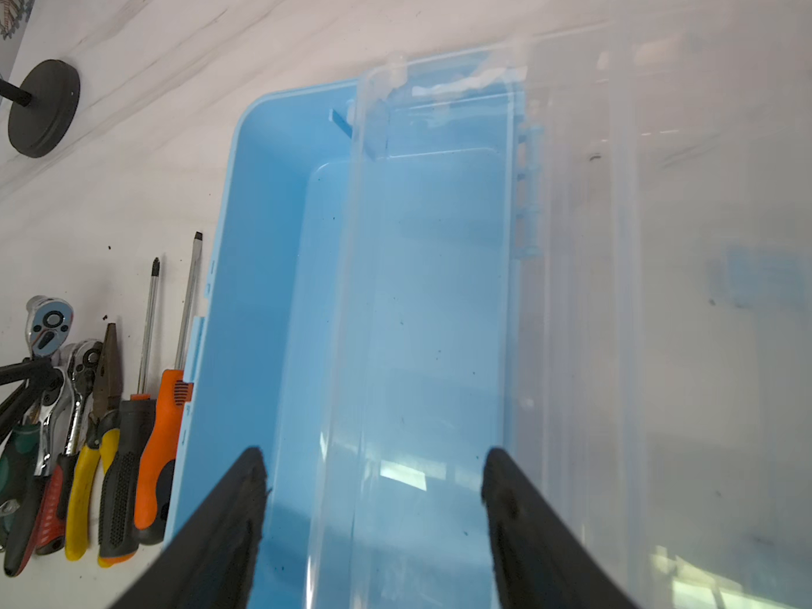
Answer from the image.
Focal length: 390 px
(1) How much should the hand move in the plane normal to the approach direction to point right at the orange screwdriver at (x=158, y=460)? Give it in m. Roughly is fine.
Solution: Left: 0.14 meters; down: 0.14 meters
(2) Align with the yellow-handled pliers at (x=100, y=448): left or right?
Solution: Left
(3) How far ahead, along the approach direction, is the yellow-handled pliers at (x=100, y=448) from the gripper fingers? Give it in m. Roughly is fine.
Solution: 0.14 meters
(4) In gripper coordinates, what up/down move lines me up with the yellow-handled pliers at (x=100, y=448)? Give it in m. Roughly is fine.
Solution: Down: 0.17 meters
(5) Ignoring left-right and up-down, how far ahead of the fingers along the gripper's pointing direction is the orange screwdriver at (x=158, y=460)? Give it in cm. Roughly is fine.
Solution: 11 centimeters
